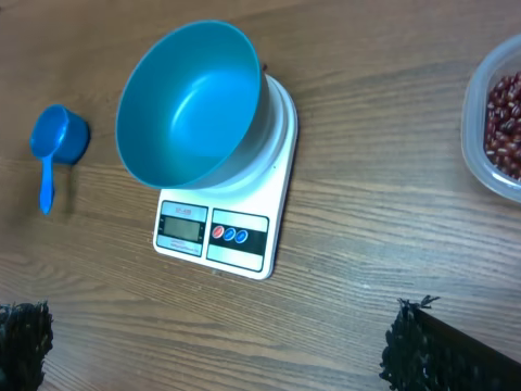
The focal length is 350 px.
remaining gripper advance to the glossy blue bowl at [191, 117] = 326 millimetres
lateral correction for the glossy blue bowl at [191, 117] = 39 millimetres to the left
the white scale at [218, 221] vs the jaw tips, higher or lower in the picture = higher
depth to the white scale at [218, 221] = 375 millimetres
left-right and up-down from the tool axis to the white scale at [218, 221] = 7 millimetres to the left, then 111 millimetres down
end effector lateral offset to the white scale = 7 millimetres to the left
